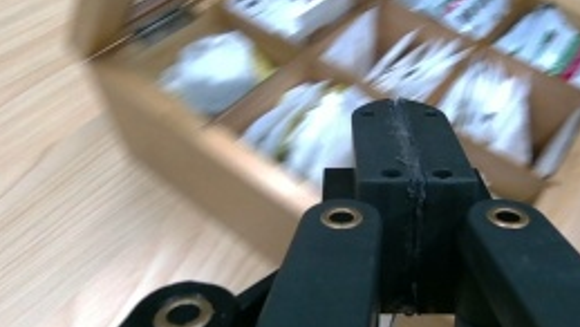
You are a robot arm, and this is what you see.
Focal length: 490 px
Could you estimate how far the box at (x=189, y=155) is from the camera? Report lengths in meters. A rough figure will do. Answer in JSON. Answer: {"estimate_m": 0.24}
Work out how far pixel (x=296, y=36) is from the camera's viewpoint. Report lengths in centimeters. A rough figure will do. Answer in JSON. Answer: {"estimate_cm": 28}
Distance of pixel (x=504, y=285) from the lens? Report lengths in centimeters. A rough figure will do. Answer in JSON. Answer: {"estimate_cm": 6}
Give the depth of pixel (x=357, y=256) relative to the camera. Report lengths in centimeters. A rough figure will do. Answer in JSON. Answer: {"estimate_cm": 7}
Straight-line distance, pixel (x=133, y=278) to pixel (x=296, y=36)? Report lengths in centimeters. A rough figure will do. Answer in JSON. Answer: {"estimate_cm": 16}
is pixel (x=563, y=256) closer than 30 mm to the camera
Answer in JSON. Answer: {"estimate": false}
